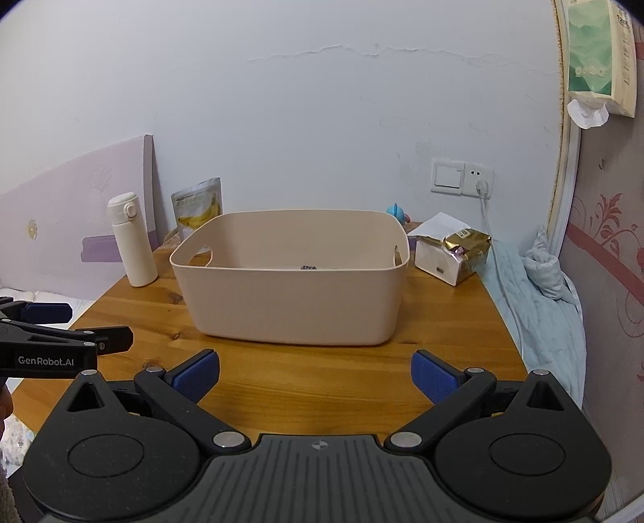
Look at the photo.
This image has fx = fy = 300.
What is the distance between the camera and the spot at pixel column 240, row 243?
Roughly 517 millimetres.

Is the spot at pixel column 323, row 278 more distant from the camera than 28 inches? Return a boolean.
False

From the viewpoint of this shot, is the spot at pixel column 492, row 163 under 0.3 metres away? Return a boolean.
False

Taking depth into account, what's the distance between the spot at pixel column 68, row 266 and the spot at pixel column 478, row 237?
About 1354 millimetres apart.

